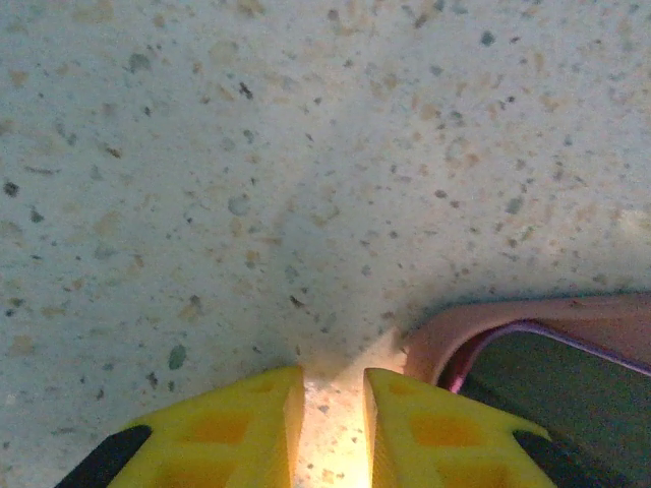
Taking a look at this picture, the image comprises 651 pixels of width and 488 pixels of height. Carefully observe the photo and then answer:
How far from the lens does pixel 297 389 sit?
85 millimetres

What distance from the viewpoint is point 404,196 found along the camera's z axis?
0.284ft

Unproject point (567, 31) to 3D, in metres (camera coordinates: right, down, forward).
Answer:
(0.054, -0.048, 0.088)

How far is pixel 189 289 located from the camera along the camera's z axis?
77 mm

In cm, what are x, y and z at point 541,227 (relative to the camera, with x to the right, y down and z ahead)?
(5.6, -0.4, 10.3)

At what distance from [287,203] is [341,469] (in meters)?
0.074

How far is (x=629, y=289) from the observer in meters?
0.123

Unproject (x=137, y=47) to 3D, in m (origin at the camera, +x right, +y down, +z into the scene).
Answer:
(-0.030, -0.031, 0.063)

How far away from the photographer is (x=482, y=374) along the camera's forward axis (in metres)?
0.098

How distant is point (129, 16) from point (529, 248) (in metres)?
0.101

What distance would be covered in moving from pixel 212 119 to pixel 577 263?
0.104 m

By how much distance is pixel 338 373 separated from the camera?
0.095 m

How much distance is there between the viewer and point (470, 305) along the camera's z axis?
10.1 centimetres

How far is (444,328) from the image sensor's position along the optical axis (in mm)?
93

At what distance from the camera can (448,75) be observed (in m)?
0.082

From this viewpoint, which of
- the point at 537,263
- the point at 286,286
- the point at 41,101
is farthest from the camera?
the point at 537,263

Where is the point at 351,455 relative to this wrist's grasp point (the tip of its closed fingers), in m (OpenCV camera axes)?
(0.006, 0.022, 0.011)

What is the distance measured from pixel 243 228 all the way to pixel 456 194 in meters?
0.049

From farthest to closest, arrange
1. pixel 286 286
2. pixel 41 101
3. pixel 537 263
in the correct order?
pixel 537 263, pixel 286 286, pixel 41 101

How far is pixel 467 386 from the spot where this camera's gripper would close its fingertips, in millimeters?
34

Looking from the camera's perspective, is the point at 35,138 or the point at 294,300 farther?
the point at 294,300

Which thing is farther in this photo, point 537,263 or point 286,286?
point 537,263

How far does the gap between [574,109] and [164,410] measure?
0.111 m

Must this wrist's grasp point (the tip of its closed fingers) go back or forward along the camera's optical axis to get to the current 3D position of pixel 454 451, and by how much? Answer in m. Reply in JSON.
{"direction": "back", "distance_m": 0.036}

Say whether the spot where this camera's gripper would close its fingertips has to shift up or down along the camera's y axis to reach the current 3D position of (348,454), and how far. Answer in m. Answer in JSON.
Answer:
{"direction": "down", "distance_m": 0.022}

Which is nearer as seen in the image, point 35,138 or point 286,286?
point 35,138

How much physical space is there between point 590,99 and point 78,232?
0.379ft
